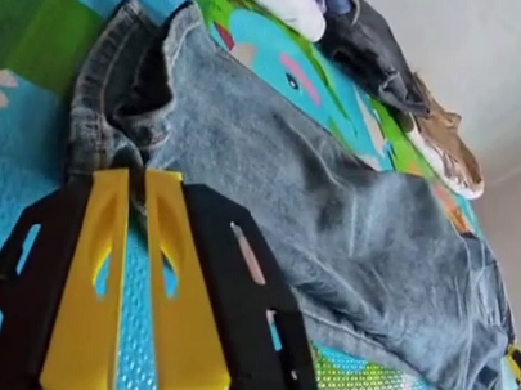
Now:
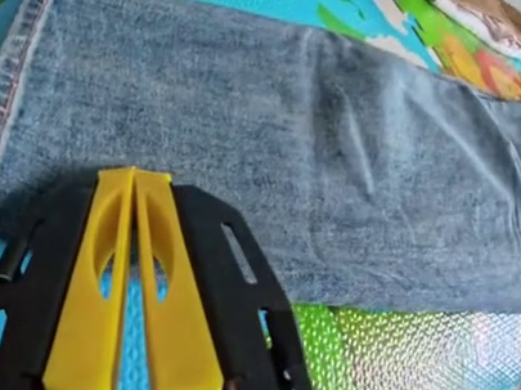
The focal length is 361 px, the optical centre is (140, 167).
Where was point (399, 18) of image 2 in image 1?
[380, 142]
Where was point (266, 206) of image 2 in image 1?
[292, 274]
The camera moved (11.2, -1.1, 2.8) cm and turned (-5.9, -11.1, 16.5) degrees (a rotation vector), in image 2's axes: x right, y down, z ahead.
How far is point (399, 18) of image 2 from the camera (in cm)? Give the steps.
Match in image 1: (380, 142)
Lens distortion: too large to triangulate
Estimated depth ≈ 48.1 cm
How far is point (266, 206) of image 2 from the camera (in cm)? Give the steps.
Match in image 1: (292, 274)
Lens distortion: too large to triangulate
Estimated depth ≈ 22.3 cm
